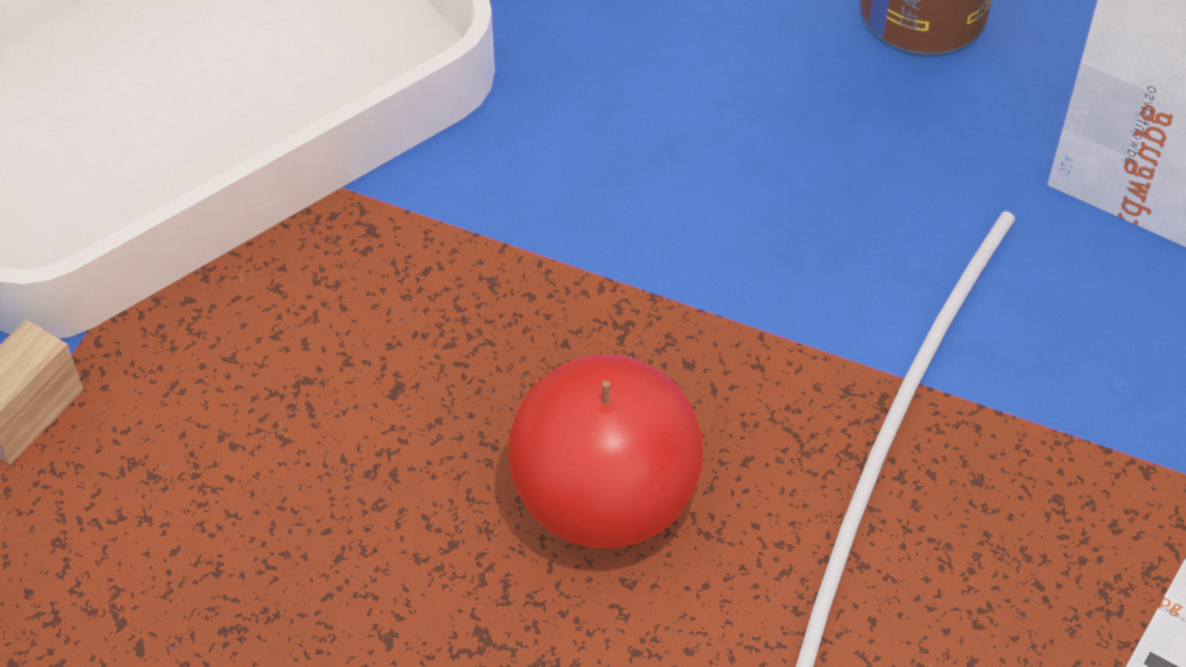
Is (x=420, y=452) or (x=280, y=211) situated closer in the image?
(x=420, y=452)

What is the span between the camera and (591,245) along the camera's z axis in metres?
0.805

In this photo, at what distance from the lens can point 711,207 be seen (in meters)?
0.815

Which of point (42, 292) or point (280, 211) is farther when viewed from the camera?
point (280, 211)

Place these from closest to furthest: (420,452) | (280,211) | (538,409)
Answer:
(538,409), (420,452), (280,211)

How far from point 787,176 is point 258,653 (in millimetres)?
280

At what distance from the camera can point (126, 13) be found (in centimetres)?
87.0

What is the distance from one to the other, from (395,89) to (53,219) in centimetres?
14.0

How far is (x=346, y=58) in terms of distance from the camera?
0.855 meters

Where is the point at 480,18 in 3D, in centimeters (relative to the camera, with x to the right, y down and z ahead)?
(-4.4, -12.3, 82.4)

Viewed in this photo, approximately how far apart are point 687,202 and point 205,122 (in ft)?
0.638

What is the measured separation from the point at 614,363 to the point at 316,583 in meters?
0.127

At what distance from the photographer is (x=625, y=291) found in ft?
2.593

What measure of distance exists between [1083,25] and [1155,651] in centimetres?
28.9

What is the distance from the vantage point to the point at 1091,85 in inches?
30.29

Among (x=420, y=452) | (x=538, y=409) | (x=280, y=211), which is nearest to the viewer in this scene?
(x=538, y=409)

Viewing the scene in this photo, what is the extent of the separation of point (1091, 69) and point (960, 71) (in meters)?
0.099

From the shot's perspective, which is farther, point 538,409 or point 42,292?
point 42,292

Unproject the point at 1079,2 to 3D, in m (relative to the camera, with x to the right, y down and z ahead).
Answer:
(0.203, -0.138, 0.879)

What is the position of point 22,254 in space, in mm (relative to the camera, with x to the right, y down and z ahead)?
(-216, -30, 797)

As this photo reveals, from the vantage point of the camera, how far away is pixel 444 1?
33.84 inches

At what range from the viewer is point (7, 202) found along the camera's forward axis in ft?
2.663

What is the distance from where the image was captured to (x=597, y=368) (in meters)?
0.699
